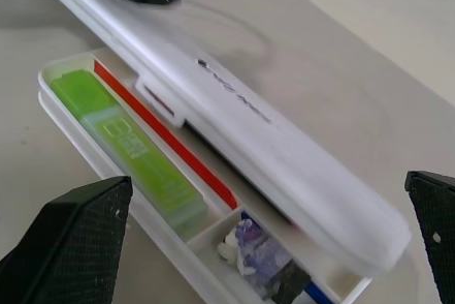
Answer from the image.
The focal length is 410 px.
The lime-green highlighter at (173,195) is roughly 20 mm across.
From the viewpoint of this photo, the lime-green highlighter at (173,195) is 178 mm away.
